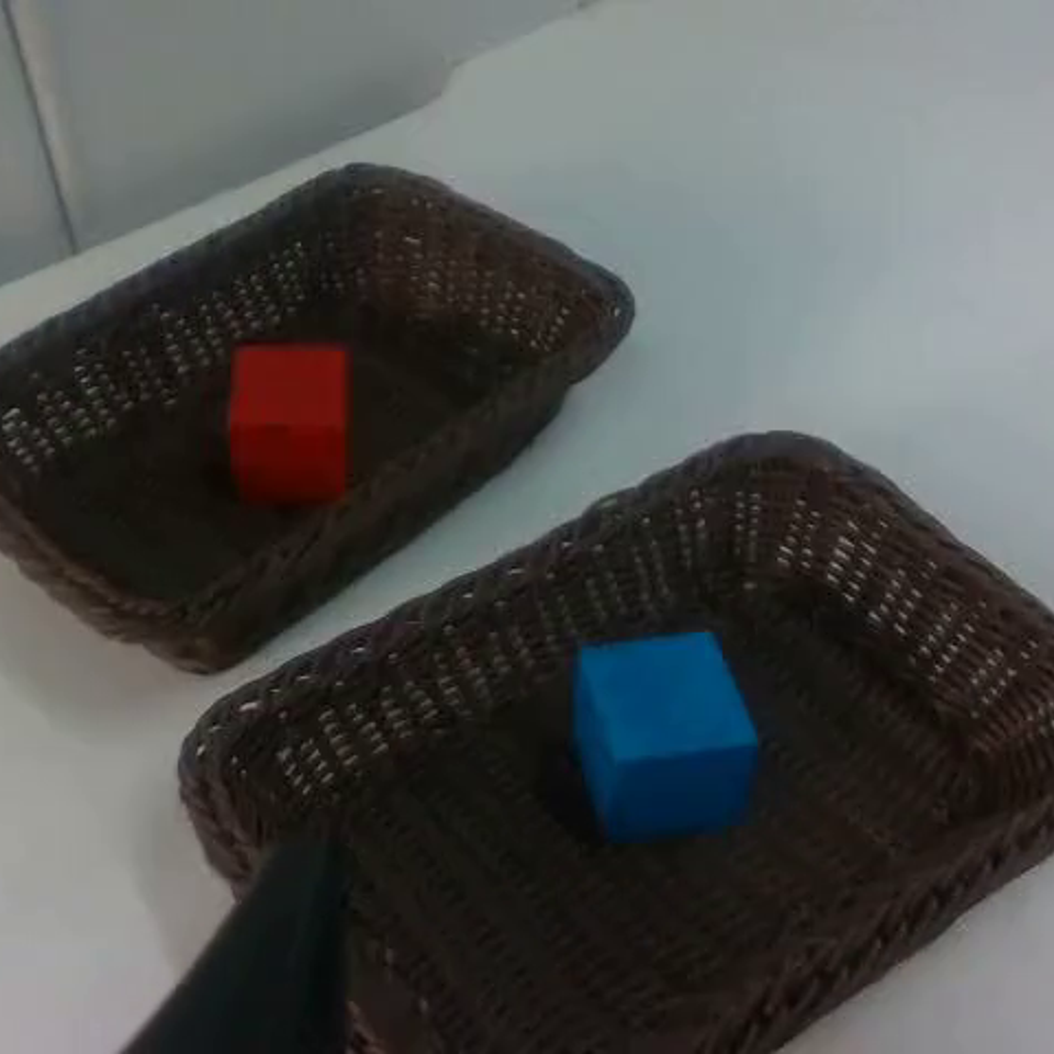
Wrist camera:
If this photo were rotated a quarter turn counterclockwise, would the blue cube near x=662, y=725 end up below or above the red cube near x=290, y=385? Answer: above
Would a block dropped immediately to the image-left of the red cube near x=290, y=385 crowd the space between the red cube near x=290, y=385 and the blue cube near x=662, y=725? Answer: no
